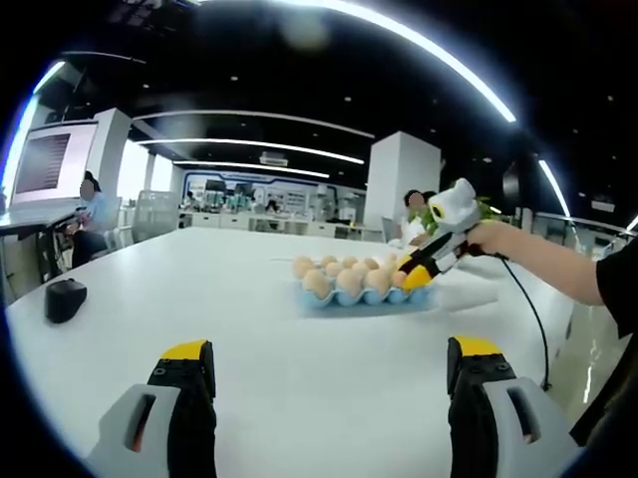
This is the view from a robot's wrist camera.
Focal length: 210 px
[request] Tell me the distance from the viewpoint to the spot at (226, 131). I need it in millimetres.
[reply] 4027 millimetres
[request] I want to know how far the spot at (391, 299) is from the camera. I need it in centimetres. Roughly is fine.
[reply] 33 centimetres
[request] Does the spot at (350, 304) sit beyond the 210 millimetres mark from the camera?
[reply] yes
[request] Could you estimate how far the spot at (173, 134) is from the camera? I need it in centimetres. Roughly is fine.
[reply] 376 centimetres
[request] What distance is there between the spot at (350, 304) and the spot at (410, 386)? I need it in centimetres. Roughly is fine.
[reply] 16 centimetres
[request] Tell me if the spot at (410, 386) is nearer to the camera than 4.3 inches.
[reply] no
